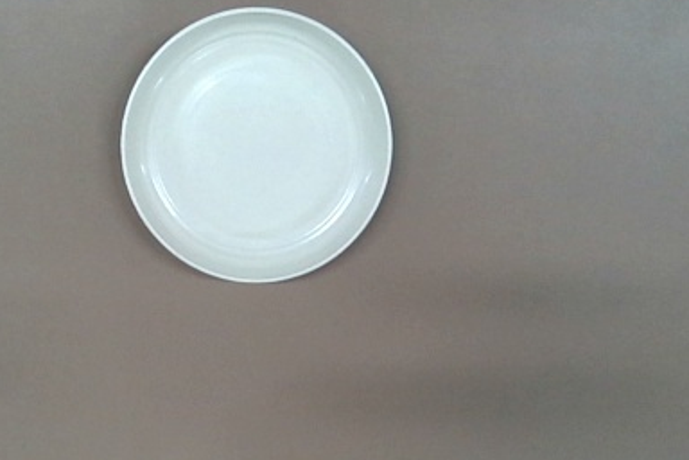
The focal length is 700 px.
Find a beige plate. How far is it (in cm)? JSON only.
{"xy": [257, 148], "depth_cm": 52.8}
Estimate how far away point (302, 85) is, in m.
0.51
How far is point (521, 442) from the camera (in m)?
0.60
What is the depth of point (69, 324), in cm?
56.9
